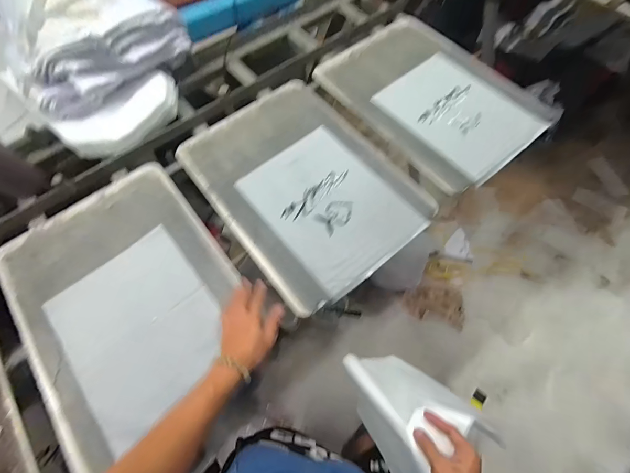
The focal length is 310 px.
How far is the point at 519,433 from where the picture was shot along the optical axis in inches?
45.71

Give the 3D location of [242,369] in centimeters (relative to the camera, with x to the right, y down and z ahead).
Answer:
(-11.7, 21.6, 50.6)

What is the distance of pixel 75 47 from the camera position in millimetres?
676

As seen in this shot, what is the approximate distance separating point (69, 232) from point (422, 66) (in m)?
0.99

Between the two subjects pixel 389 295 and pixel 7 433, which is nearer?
pixel 7 433

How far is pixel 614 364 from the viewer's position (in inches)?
46.34

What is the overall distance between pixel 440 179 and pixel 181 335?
2.222 ft

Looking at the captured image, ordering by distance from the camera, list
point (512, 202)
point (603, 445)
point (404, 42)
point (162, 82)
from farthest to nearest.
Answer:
1. point (512, 202)
2. point (603, 445)
3. point (404, 42)
4. point (162, 82)

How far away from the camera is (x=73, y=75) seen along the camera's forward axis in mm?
698

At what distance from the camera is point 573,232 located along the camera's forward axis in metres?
1.41

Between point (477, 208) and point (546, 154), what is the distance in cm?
69.1

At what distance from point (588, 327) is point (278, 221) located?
131.7 centimetres

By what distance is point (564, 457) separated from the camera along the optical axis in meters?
1.12

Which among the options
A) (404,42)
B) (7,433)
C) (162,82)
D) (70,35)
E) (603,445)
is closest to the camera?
(7,433)

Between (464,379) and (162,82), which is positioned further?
(464,379)

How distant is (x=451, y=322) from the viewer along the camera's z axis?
1334 millimetres

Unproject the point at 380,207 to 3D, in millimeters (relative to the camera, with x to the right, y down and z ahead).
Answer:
(151, -66, 716)

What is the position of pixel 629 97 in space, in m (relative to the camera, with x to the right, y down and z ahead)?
(1.595, -0.704, 1.584)

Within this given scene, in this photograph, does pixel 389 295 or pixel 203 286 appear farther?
pixel 389 295

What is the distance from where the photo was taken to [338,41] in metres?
0.95

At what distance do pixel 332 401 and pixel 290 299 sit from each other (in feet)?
2.55

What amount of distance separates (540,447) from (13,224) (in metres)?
1.78

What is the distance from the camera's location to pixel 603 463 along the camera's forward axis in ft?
3.55
